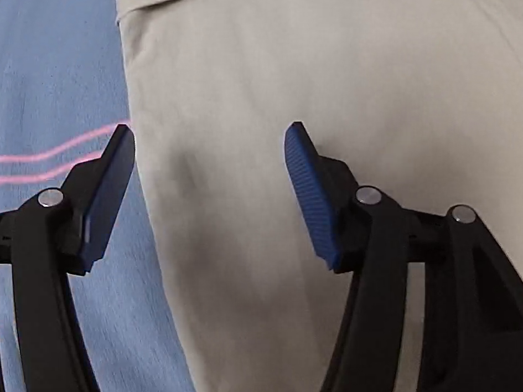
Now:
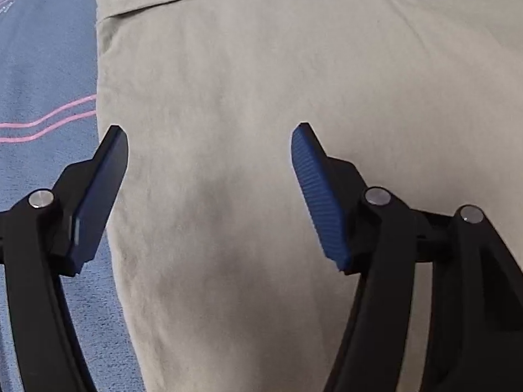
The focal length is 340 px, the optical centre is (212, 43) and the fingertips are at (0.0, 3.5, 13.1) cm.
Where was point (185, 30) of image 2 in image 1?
[241, 31]
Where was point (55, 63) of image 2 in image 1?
[66, 71]
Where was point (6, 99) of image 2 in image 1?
[5, 119]
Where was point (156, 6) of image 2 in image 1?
out of view
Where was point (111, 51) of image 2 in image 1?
[143, 58]
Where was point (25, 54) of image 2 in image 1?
[27, 56]
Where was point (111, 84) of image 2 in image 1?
[150, 110]
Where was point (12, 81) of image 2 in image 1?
[12, 95]
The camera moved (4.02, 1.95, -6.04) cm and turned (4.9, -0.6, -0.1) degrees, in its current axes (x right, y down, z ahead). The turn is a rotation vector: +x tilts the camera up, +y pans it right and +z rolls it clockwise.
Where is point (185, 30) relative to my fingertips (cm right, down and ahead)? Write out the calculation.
Same point in image 1: (241, 31)
Lens distortion: small
With the camera's turn undone = (241, 31) rotated by (-4.9, 0.6, 0.1) degrees = (245, 60)
Shift in x = 245 − 185 = 60 px
Pixels from centre = 245 − 212 = 33 px
Depth = (focal length × move right − pixels from centre × move ahead) ÷ shift = (340 × 4.02 − 33 × (-6.04)) ÷ 60 = (1366.8 − (-199.32)) ÷ 60 = 1566.12 ÷ 60 = 26.1 cm
Right of the camera = (x − centre x) × depth ÷ focal length = (185 − 212) × 26.1 ÷ 340 = -2.1 cm
Down from the camera = (y − centre y) × depth ÷ focal length = (30 − 43) × 26.1 ÷ 340 = -1.0 cm
From the fingertips = (right, down, depth) − fingertips = (-2.1, -1.0, 26.1) − (0.0, 3.5, 13.1) = (-2.1, -4.5, 13.0) cm
Between the fingers? no
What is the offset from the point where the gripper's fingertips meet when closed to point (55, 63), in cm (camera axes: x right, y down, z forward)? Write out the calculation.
Same point in image 1: (66, 71)
Lens distortion: large, but it mostly cancels out here
With the camera's turn undone = (66, 71) rotated by (-4.9, 0.6, 0.1) degrees = (69, 100)
Shift in y = 100 − 63 = 37 px
Pixels from centre = 100 − 43 = 57 px
Depth = (focal length × move down − pixels from centre × move ahead) ÷ shift = (340 × 1.95 − 57 × (-6.04)) ÷ 37 = (663 − (-344.28)) ÷ 37 = 1007.28 ÷ 37 = 27.2 cm
Right of the camera ≈ -13.6 cm
Down from the camera ≈ 1.8 cm
From the fingertips = (right, down, depth) − fingertips = (-13.6, 1.8, 27.2) − (0.0, 3.5, 13.1) = (-13.6, -1.7, 14.1) cm
Between the fingers? no
